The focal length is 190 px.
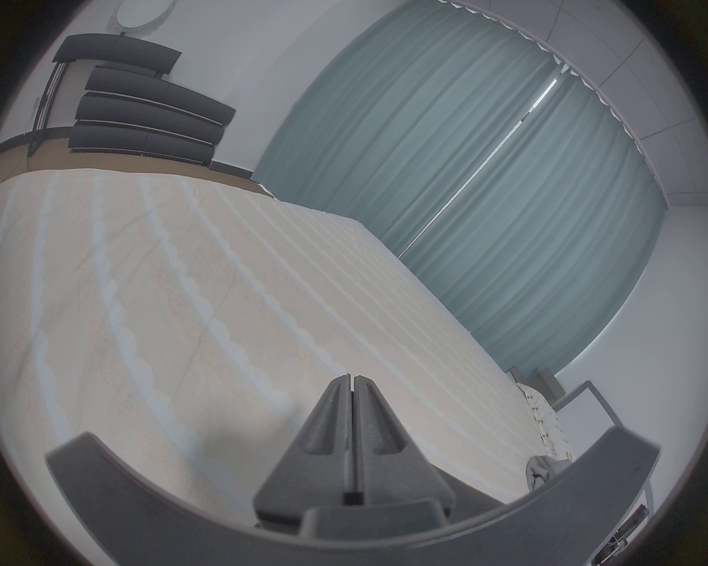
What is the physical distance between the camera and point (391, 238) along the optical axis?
1320 mm

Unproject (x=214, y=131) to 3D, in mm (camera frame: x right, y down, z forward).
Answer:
(-1108, -1204, 1050)

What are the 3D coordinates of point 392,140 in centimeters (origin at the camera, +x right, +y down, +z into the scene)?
(28.3, -103.3, 117.9)

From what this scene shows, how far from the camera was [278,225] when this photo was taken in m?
0.384

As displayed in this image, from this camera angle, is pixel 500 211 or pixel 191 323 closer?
pixel 191 323

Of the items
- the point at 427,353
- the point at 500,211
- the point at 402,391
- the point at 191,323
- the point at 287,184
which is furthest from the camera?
the point at 287,184

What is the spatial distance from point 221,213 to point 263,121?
1872 mm

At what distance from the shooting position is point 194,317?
0.141m

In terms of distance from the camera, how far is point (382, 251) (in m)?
0.907

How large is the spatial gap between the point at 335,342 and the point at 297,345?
0.194 feet

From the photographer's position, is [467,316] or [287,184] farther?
[287,184]

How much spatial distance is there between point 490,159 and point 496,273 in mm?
780

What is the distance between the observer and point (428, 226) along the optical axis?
1.208 m

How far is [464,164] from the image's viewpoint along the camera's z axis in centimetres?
104.0

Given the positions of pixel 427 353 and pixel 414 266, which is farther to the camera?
pixel 414 266

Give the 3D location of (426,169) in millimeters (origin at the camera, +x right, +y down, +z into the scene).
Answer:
(498, -778, 1142)

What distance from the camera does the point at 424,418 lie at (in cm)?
23.4

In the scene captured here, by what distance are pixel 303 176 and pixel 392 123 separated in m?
0.853

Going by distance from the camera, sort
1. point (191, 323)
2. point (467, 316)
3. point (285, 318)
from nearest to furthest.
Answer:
point (191, 323)
point (285, 318)
point (467, 316)

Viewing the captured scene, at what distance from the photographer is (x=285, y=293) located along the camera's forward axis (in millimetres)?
250

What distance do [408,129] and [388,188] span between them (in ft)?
1.569

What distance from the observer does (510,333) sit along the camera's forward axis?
1.158 meters

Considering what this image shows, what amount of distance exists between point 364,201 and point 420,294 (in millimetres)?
881
